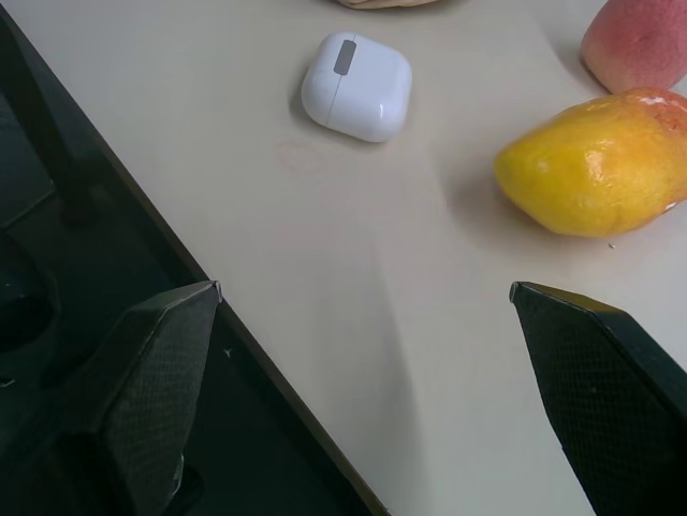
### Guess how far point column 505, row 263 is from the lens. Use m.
The depth is 0.177 m.

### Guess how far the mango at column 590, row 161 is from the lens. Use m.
The depth is 0.160 m.

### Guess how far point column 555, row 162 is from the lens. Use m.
The depth is 0.162 m.

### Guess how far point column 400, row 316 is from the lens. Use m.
The depth is 0.160 m.

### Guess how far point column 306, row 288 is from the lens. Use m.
The depth is 0.159 m.

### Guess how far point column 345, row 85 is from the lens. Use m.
The depth is 0.185 m.

